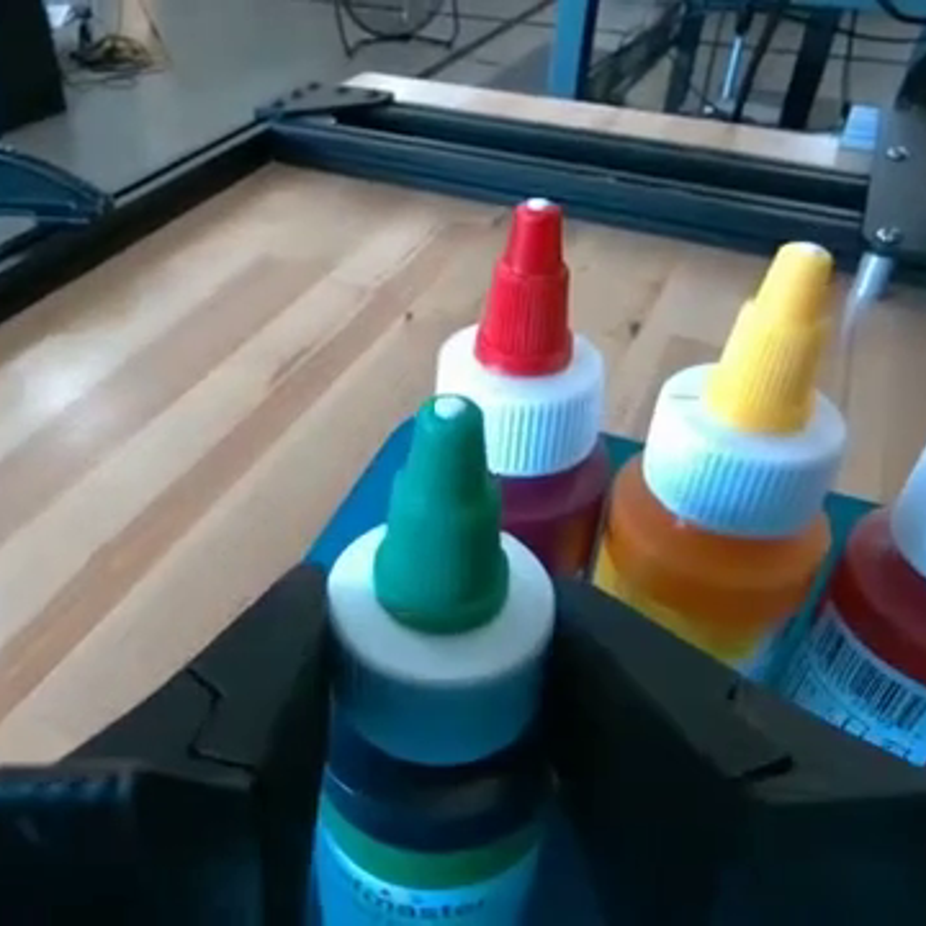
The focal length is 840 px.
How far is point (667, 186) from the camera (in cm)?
39.4
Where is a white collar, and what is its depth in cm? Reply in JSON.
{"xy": [425, 757], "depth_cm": 8.9}
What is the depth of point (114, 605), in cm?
22.2
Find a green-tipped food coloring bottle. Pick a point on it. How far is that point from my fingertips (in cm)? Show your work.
Where the fingertips would meet: at (456, 616), depth ≈ 11.0 cm
Green-tipped food coloring bottle: at (441, 556), depth ≈ 8.4 cm
Ahead = object depth - fingertip depth = 8.4 - 11.0 = -2.6 cm
Right of the fingertips ≈ -0.4 cm
Down from the fingertips ≈ -1.0 cm
Distance = sqrt(ahead^2 + right^2 + down^2) = sqrt((-2.6)^2 + (-0.4)^2 + (-1.0)^2) = 2.8 cm
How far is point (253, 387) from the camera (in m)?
0.300
